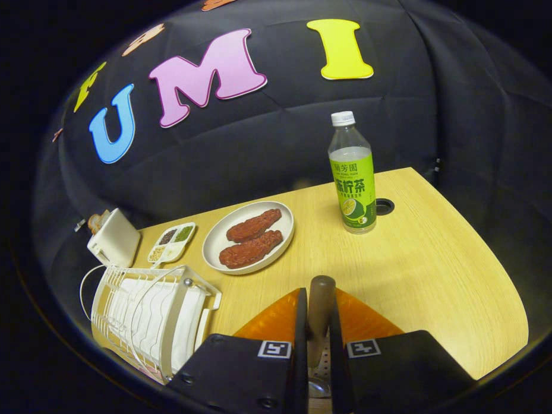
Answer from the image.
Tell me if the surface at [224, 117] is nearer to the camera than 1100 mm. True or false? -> True.
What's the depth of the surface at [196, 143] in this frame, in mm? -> 528 mm.
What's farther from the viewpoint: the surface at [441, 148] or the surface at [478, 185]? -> The surface at [441, 148].
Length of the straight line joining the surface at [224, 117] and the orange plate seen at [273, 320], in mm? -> 554 mm.
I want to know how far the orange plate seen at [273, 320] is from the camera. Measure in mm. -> 94 mm.
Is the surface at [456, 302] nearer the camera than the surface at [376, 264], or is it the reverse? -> The surface at [456, 302].
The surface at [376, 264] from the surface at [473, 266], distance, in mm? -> 151 mm.
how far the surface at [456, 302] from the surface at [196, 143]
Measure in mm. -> 703 mm.
